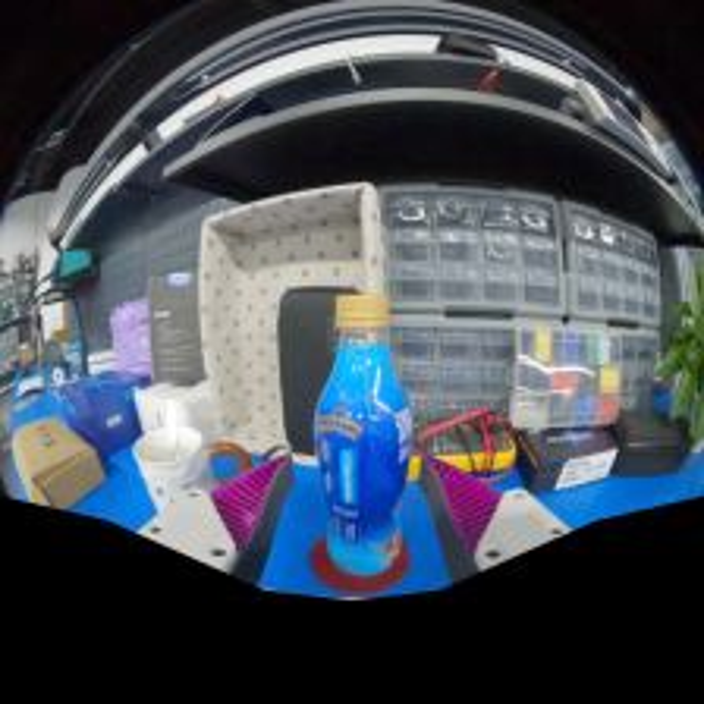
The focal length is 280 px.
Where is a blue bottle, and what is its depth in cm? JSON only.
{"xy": [363, 416], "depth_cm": 14.1}
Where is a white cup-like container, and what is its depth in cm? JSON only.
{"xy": [168, 473], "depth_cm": 18.0}
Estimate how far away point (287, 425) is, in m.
0.352
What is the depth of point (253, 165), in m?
0.343
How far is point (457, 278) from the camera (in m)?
0.349
